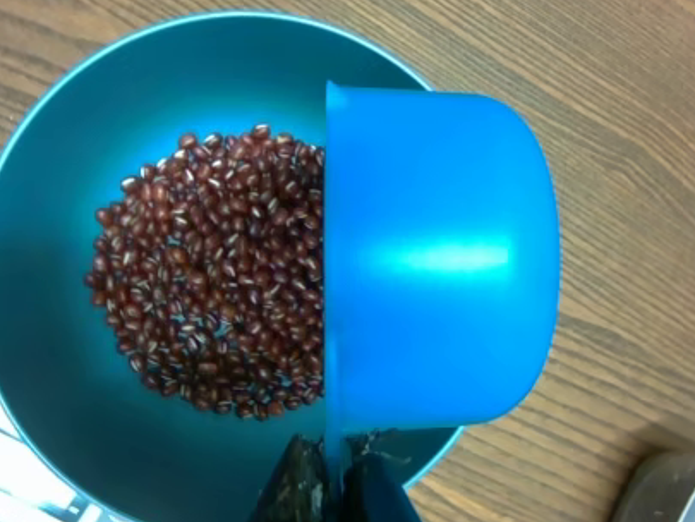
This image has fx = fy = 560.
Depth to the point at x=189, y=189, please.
~22.2 cm
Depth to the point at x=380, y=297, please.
~9.2 cm
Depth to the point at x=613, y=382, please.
~31.2 cm
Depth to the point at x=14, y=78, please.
~25.6 cm
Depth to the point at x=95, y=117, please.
~18.7 cm
